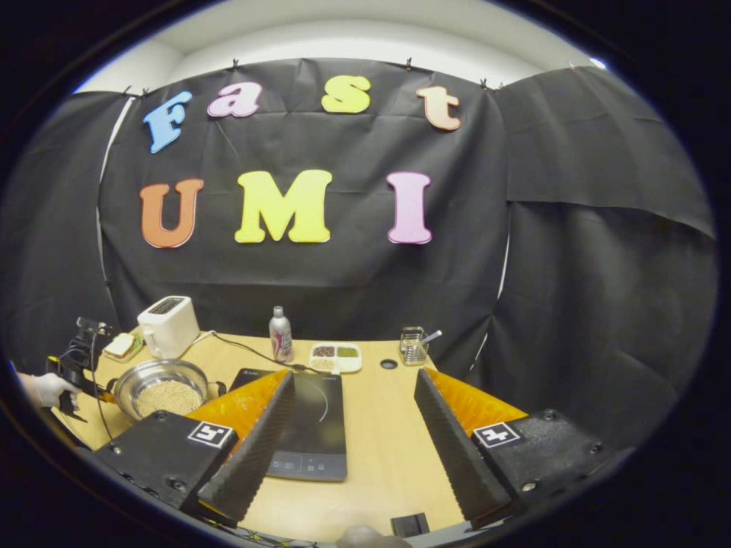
Operator: Compared to the spot at (313,463), how much farther from the lens is the spot at (407,428)?
a. 245 mm
b. 152 mm
Robot: b
Operator: distance from camera to the spot at (252,294)?
a. 1944 mm
b. 1272 mm
c. 544 mm
d. 832 mm
Robot: d
Operator: Please identify which of the spot at (505,381) and the spot at (215,392) is nearest the camera.
a. the spot at (505,381)
b. the spot at (215,392)
Robot: b
Operator: Which has more distance from the camera: the spot at (170,355) or the spot at (211,343)?
a. the spot at (170,355)
b. the spot at (211,343)
Robot: b
Operator: Give an estimate of the distance between the spot at (505,381) and the spot at (211,343).
a. 336 mm
b. 620 mm
c. 1145 mm
Robot: c
